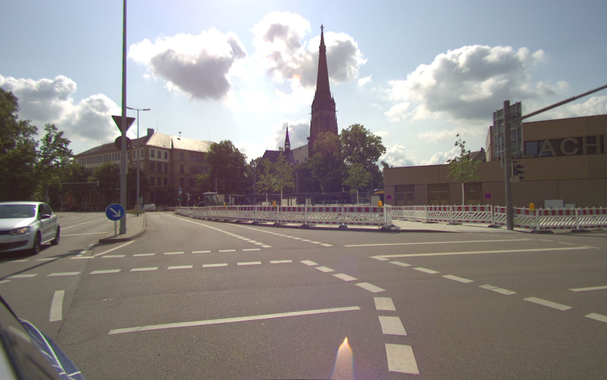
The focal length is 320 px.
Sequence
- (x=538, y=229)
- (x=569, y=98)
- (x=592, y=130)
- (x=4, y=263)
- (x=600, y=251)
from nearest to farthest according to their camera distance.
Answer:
(x=4, y=263) < (x=600, y=251) < (x=569, y=98) < (x=538, y=229) < (x=592, y=130)

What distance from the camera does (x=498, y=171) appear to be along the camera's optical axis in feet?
87.1

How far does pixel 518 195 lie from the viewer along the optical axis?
84.8ft

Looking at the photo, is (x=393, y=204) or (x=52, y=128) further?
(x=52, y=128)

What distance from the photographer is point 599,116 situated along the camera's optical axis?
23.6 metres

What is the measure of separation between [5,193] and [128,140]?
4967 centimetres

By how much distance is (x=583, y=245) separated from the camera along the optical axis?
935 centimetres

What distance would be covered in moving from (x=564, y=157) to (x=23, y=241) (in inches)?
1277

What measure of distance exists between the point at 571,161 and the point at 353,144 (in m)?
52.4

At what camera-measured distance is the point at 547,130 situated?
25.1 meters

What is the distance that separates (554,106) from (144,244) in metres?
16.7

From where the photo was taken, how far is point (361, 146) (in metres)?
79.5

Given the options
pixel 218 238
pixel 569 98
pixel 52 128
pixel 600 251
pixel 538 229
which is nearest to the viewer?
pixel 600 251

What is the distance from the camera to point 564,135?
2453 centimetres

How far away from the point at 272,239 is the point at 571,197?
25.4 metres

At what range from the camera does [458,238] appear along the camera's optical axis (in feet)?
37.2

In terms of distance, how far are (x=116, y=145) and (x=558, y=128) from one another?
3028 cm

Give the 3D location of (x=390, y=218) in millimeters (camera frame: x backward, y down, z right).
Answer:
(-17604, 1610, 5113)

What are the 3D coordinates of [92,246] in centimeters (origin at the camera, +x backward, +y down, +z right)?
(-995, 176, -650)

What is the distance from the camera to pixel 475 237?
11920mm

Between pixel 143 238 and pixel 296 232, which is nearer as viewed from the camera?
pixel 143 238

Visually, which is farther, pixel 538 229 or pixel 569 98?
pixel 538 229

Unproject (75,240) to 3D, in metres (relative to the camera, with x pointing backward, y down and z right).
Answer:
(-11.75, 1.87, -8.31)
